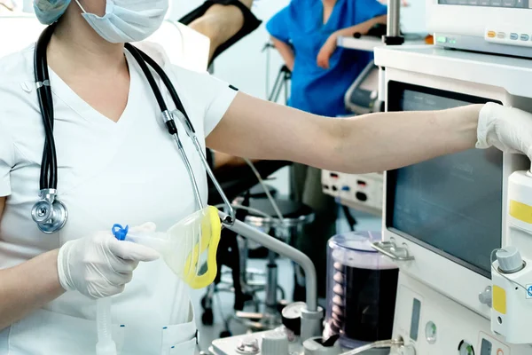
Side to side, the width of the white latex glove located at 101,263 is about nine centimetres.
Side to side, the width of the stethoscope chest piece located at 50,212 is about five centimetres.
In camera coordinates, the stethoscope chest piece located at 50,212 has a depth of one hundred seventy-two centimetres.
